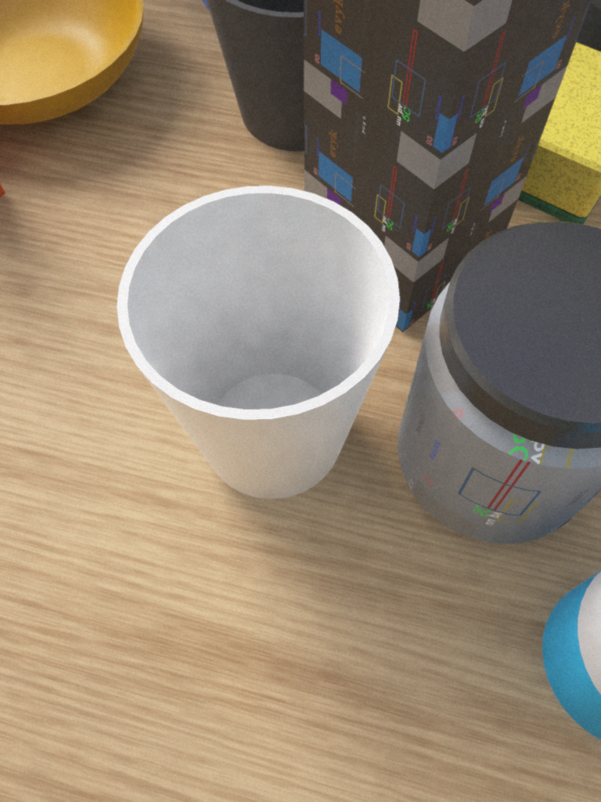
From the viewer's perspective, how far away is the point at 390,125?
0.808ft

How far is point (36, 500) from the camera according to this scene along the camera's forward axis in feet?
0.977

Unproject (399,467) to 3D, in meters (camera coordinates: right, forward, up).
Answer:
(0.041, 0.303, -0.028)

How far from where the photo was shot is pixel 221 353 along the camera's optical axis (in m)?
0.294

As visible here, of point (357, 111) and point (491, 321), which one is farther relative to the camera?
point (357, 111)

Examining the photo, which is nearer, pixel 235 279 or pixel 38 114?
pixel 235 279

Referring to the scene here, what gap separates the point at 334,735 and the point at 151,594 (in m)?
0.086

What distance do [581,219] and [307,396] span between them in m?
0.166

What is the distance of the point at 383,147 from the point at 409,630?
7.00 inches

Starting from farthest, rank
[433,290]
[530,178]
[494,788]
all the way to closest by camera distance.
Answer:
[530,178]
[433,290]
[494,788]

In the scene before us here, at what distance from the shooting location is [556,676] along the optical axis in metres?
0.256

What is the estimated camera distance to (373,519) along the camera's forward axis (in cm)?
29.3

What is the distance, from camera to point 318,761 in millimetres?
253

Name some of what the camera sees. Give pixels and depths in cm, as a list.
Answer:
- jar (510, 387): 20.0 cm

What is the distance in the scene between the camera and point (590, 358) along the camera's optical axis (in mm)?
204

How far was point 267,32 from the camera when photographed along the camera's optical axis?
31.1cm

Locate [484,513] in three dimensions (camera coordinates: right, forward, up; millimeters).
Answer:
(65, 257, -40)

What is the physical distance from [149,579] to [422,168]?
183 millimetres
